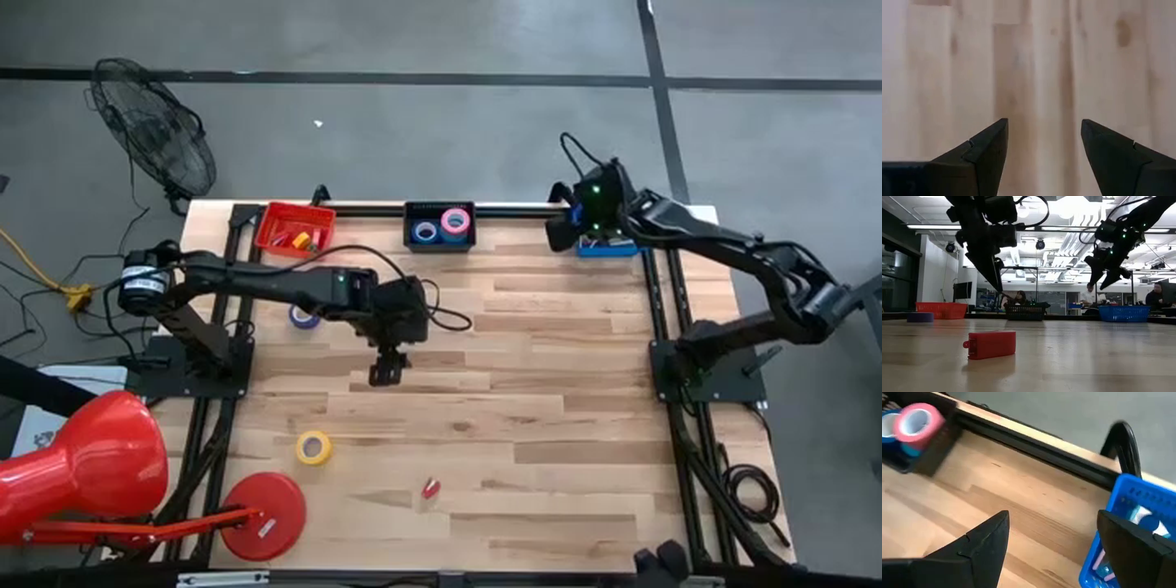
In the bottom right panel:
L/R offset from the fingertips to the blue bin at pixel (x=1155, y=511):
right 117 mm
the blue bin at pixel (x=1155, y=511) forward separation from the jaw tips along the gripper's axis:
82 mm
